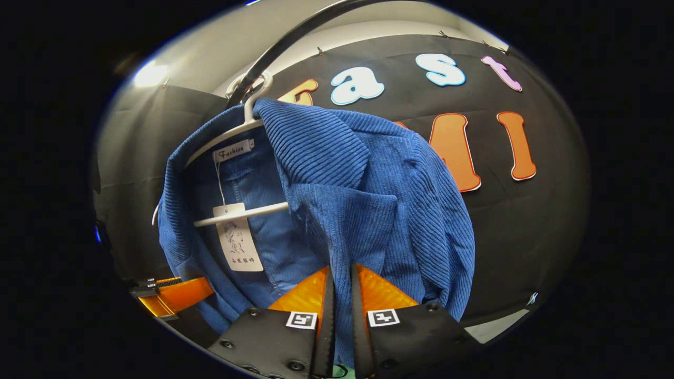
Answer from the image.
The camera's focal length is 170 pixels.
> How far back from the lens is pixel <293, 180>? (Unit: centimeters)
Approx. 12.7 centimeters
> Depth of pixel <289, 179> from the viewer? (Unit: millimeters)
Approx. 132 millimeters
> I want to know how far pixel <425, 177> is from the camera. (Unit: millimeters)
Approx. 141 millimeters
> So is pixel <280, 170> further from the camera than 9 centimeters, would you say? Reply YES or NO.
YES
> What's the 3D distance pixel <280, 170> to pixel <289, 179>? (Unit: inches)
Approx. 0.5 inches
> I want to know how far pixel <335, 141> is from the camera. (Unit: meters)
Approx. 0.136 meters
